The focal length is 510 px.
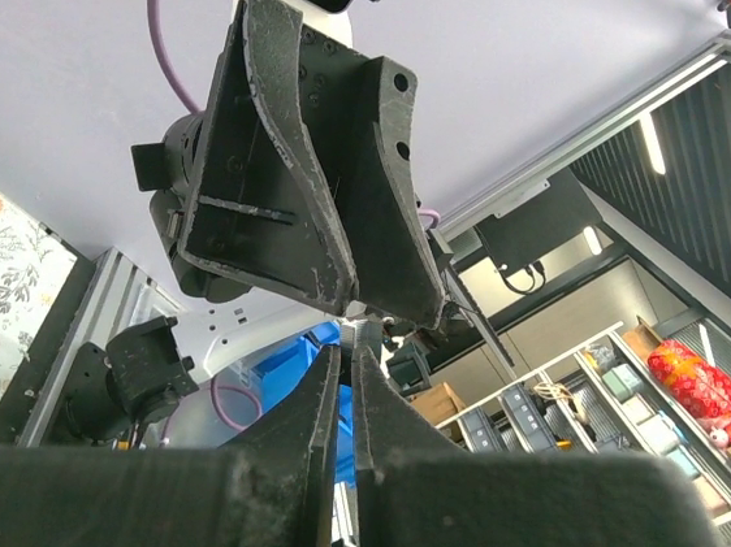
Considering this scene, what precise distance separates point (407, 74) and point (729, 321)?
4.272 meters

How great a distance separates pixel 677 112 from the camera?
3.158 m

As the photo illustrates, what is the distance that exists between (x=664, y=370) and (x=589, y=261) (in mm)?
1173

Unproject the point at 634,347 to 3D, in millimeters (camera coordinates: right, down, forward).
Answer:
(2061, 570, 3880)

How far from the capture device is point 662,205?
3.951 metres

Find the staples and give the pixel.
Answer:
(367, 330)

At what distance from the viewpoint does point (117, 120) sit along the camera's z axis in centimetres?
66.0

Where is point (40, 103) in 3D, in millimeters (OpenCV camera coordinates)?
(-407, -214, 625)

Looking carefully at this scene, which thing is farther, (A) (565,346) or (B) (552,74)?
(A) (565,346)

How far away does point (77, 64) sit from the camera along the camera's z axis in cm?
61.4

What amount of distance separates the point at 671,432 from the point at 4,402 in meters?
3.963

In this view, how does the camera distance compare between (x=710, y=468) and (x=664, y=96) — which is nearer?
(x=664, y=96)

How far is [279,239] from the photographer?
0.553 feet

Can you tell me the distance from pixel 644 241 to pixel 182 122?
4.655 meters

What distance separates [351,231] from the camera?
20.1 centimetres

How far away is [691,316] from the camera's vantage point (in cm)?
384.7

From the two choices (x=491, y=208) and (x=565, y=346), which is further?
(x=565, y=346)

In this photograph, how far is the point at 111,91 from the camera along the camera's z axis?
0.640 m
